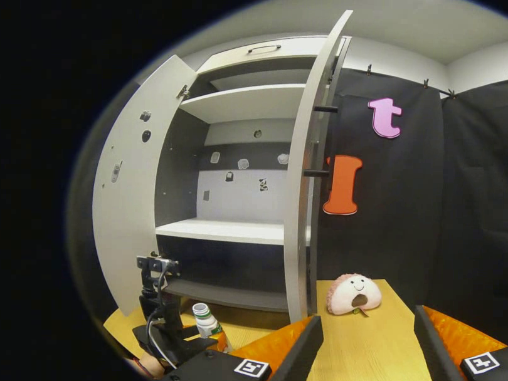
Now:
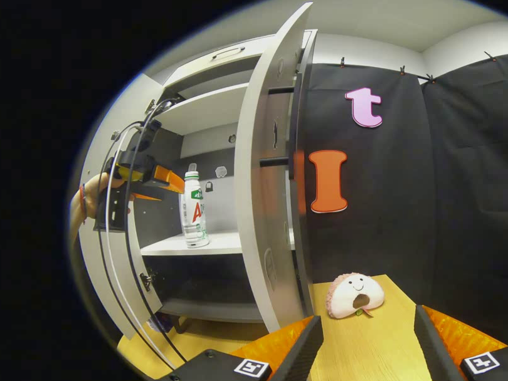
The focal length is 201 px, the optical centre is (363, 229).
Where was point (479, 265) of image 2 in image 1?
[473, 279]
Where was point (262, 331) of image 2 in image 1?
[260, 319]
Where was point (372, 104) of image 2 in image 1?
[393, 115]
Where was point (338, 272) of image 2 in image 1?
[340, 271]
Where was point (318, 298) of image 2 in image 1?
[320, 294]
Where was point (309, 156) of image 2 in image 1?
[327, 159]
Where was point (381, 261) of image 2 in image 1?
[382, 266]
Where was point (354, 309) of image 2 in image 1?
[352, 308]
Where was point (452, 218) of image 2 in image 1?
[454, 232]
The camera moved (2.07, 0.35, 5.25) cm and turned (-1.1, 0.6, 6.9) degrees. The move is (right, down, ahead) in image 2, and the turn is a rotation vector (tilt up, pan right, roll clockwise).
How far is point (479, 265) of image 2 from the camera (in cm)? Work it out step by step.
In image 1: (473, 279)
Lens distortion: too large to triangulate
Depth by eye ≈ 86.6 cm
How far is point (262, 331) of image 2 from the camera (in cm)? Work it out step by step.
In image 1: (260, 319)
Lens distortion: too large to triangulate
Depth by eye ≈ 52.7 cm
